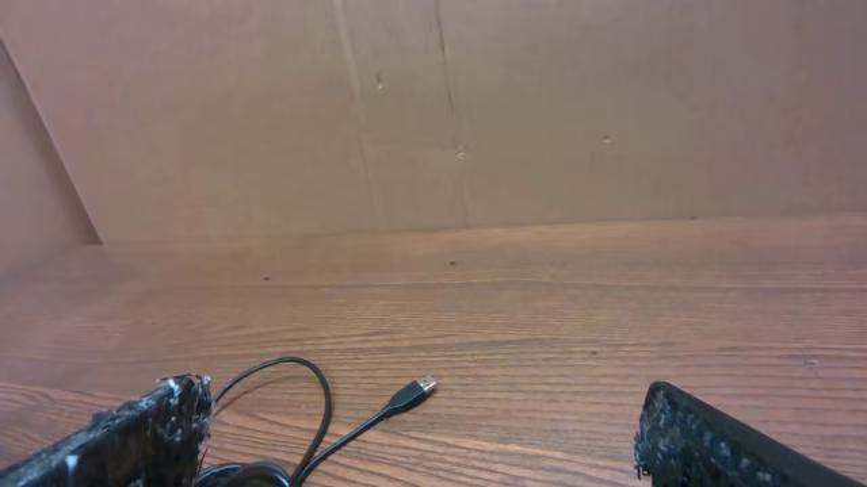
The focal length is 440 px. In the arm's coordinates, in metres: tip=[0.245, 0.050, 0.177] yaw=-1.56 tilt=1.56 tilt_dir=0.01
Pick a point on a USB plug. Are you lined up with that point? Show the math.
USB plug: at (413, 394)
Going straight down, the gripper lands: below the picture
Gap right in the picture ~ -0.045 m
Gap up in the picture ~ 0.197 m
Picture right, in the arm's axes = (cos(yaw), sin(yaw)) = (cos(-1.56), sin(-1.56)) = (0.011, -1.000)
Picture up, in the arm's axes = (-sin(yaw), cos(yaw)) = (1.000, 0.011)
Move = gap right * picture right + gap up * picture up = -0.045 * (0.011, -1.000) + 0.197 * (1.000, 0.011) = (0.197, 0.047) m
New position = tip + move = (0.245, 0.050) + (0.197, 0.047) = (0.442, 0.097) m
Length of the move = sqrt(0.197**2 + 0.047**2) = 0.203 m
Lined up (within 0.02 m)? 0.203 >= 0.02, so no
